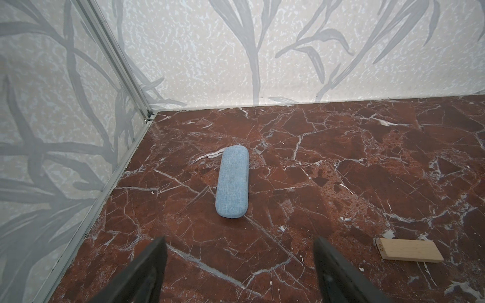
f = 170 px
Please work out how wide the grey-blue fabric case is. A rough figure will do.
0.06 m
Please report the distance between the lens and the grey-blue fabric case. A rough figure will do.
0.31 m
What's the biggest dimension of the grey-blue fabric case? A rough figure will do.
0.15 m
